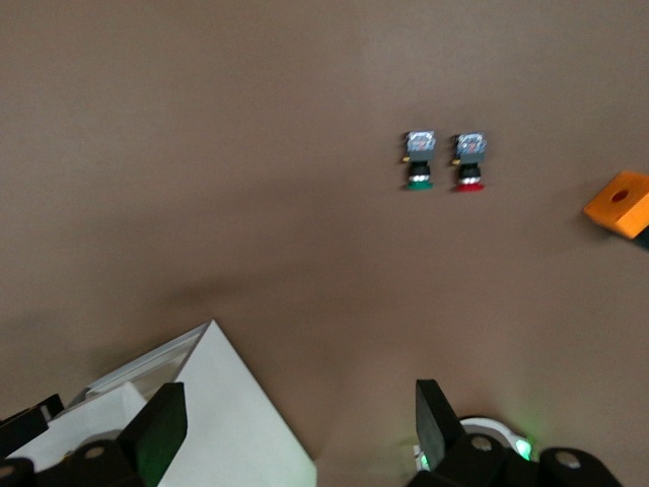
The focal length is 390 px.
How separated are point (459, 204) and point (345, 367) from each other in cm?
33.2

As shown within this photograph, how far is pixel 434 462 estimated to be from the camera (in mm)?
122

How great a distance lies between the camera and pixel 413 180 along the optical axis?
539 millimetres

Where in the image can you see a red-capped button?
(469, 163)

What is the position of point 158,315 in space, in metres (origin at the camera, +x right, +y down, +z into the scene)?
(-0.284, 0.118, 0.659)

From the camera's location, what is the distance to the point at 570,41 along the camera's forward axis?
1.635 ft

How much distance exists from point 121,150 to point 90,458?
0.566m

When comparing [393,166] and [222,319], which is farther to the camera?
[222,319]

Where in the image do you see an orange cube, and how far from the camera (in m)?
(621, 202), 0.508 m

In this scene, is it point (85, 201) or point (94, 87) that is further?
point (85, 201)

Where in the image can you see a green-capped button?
(418, 160)

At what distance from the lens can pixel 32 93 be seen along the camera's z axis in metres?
0.554

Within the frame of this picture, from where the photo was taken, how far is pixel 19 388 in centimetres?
73.0

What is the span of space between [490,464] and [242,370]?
24.16 inches

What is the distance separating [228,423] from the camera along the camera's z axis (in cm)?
54.9

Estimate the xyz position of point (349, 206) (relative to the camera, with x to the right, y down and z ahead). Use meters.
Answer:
(0.033, -0.057, 0.583)

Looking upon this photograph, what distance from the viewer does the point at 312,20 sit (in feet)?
1.660

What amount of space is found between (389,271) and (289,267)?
157 millimetres

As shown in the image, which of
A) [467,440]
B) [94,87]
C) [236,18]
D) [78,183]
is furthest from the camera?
[78,183]

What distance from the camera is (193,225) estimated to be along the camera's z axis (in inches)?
23.84
